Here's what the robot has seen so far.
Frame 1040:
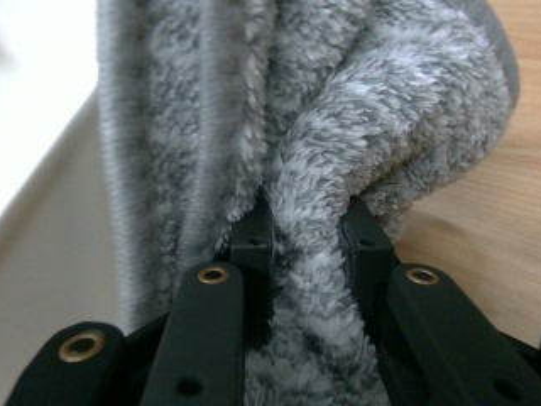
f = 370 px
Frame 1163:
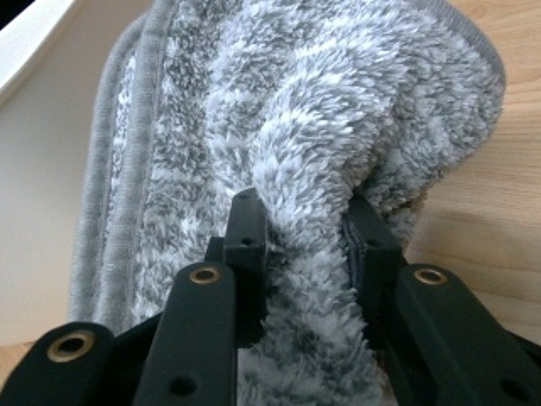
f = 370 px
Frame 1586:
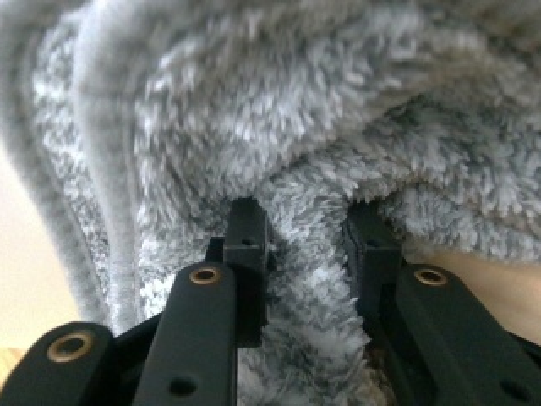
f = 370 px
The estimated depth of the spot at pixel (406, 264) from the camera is 8.1 centimetres.
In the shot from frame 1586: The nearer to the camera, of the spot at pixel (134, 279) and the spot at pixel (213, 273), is the spot at pixel (213, 273).
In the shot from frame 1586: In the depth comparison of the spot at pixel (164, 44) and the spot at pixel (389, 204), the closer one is the spot at pixel (164, 44).
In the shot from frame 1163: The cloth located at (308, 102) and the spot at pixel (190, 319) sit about 5.7 centimetres from each other.
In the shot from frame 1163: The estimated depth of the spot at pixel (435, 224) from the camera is 17.4 centimetres.
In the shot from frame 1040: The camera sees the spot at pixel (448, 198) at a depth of 18.3 centimetres.
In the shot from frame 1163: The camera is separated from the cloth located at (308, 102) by 8.9 centimetres.
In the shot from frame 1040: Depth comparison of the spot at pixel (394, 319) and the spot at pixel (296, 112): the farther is the spot at pixel (296, 112).
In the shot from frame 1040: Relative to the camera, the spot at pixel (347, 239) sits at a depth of 8.4 centimetres.
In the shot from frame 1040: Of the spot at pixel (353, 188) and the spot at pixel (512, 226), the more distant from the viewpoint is the spot at pixel (512, 226).
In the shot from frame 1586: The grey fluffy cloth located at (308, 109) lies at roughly 7.7 centimetres from the camera.
